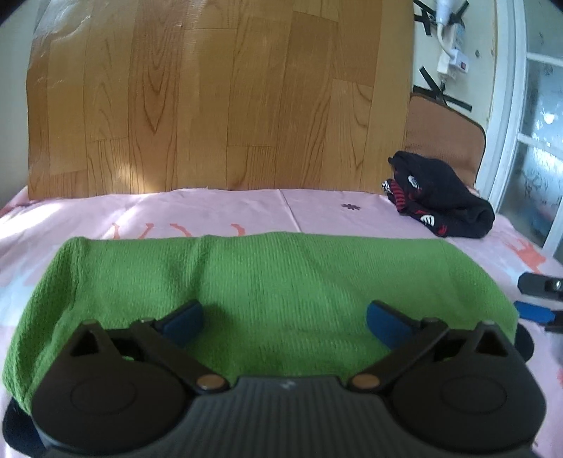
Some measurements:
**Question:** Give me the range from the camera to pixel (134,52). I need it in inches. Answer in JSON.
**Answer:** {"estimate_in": 11.1}

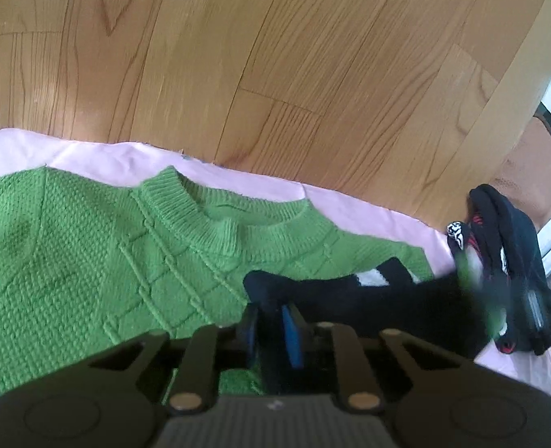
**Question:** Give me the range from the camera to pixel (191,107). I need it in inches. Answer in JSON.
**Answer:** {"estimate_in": 9.8}

